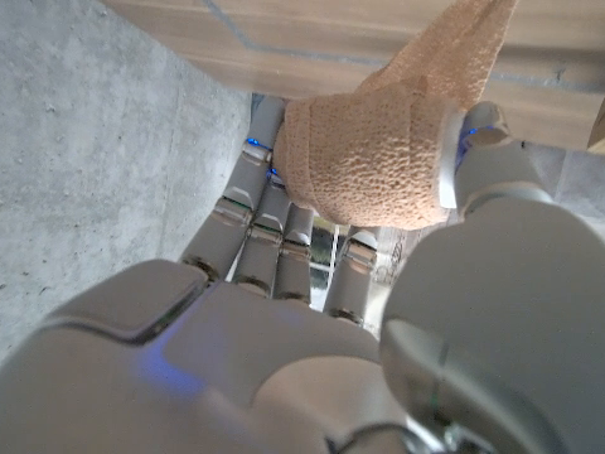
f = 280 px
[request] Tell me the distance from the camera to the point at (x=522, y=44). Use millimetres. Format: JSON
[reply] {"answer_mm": 282}
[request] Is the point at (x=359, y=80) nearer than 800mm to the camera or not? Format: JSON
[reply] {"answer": true}
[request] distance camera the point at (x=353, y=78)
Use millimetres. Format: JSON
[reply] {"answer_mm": 488}
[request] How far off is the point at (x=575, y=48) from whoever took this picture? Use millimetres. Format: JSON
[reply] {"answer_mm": 266}
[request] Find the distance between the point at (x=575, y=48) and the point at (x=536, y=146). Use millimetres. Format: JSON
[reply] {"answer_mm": 358}
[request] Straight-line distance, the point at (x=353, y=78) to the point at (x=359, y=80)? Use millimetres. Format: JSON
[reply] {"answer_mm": 11}
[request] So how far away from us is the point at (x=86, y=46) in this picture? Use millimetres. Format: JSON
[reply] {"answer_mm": 464}
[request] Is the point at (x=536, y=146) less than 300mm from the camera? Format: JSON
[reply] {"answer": false}
